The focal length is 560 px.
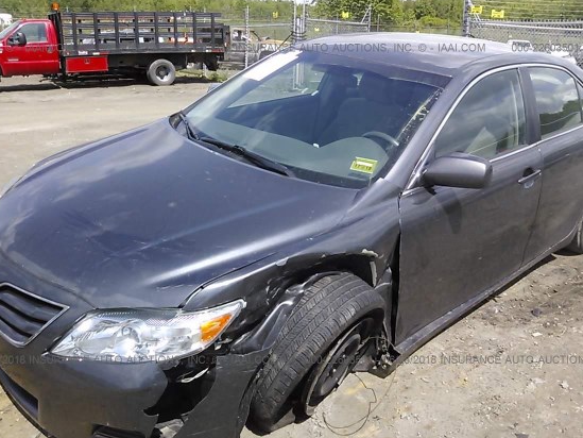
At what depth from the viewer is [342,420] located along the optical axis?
279 cm

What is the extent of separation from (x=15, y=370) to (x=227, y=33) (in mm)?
16114

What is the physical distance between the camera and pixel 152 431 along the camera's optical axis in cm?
207

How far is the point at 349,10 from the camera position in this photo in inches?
1576

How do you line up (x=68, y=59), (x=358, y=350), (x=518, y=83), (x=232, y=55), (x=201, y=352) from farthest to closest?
(x=232, y=55) → (x=68, y=59) → (x=518, y=83) → (x=358, y=350) → (x=201, y=352)

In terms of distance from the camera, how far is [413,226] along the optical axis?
108 inches

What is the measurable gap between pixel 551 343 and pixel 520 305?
1.61 feet

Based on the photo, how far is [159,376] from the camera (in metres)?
2.02

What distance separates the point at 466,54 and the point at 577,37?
12076 mm

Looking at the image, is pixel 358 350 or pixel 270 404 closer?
pixel 270 404

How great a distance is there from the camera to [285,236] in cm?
236

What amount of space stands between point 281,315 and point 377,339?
710 mm

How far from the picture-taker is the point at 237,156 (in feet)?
9.91

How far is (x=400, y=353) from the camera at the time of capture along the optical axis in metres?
2.86

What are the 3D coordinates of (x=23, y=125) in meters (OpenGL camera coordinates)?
(-4.53, 1.57, -9.60)

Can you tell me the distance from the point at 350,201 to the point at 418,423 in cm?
119

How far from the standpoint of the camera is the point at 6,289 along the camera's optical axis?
2.25m

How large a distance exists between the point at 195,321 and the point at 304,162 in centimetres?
115

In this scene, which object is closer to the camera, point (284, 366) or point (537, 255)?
point (284, 366)

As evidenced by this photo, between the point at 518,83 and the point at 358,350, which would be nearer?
the point at 358,350

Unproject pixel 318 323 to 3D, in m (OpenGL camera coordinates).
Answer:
(0.11, -0.44, -2.35)

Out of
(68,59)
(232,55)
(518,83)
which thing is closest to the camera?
(518,83)

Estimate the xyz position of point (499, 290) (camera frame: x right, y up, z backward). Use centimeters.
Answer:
(149, -51, -398)
